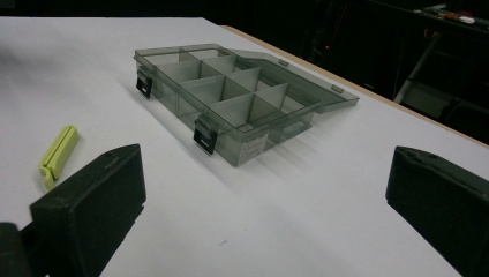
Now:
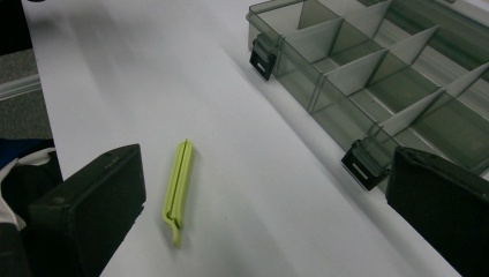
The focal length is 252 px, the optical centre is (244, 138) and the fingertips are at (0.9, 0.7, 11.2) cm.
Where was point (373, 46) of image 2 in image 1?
[219, 75]
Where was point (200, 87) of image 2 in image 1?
[92, 101]
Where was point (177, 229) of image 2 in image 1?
[52, 178]
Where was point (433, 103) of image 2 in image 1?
[252, 103]
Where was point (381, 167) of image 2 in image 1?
[209, 131]
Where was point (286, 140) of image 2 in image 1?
[156, 131]
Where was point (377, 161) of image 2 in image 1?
[207, 127]
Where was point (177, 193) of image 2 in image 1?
[55, 154]
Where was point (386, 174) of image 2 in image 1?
[215, 136]
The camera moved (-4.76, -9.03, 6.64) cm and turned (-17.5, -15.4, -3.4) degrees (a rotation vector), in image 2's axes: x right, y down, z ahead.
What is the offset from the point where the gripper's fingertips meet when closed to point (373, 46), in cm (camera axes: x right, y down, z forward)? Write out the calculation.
Same point in image 1: (219, 75)
Lens distortion: small
With the camera's turn undone = (219, 75) rotated by (17.5, 15.4, 3.4) degrees = (296, -18)
Disparity in x = 296 - 373 = -77 px
Pixels from centre = 296 - 244 = 52 px
Depth = (focal length * move right - pixels from centre * move ahead) / disparity = (252 * (-4.76) - 52 * 6.64) / (-77) = (-1199.52 - 345.28) / (-77) = -1544.8 / (-77) = 20.1 cm
Right of the camera = (x - centre x) * depth / focal length = (373 - 244) * 20.1 / 252 = 10.3 cm
Down from the camera = (y - centre y) * depth / focal length = (46 - 138) * 20.1 / 252 = -7.3 cm
Offset = (right, down, depth) - fingertips = (10.3, -7.3, 20.1) - (0.9, 0.7, 11.2) = (9.4, -8.0, 8.9) cm
Between the fingers? no
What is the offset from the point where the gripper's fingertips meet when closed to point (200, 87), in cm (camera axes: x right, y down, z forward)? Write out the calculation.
Same point in image 1: (92, 101)
Lens distortion: small
With the camera's turn undone = (92, 101) rotated by (17.5, 15.4, 3.4) degrees = (168, 18)
Disparity in y = 18 - 87 = -69 px
Pixels from centre = 18 - 138 = -120 px
Depth = (focal length * move down - pixels from centre * move ahead) / disparity = (252 * (-9.03) - (-120) * 6.64) / (-69) = (-2275.56 - (-796.8)) / (-69) = -1478.76 / (-69) = 21.4 cm
Right of the camera = (x - centre x) * depth / focal length = (200 - 244) * 21.4 / 252 = -3.7 cm
Down from the camera = (y - centre y) * depth / focal length = (87 - 138) * 21.4 / 252 = -4.3 cm
Offset = (right, down, depth) - fingertips = (-3.7, -4.3, 21.4) - (0.9, 0.7, 11.2) = (-4.6, -5.0, 10.2) cm
Between the fingers? no
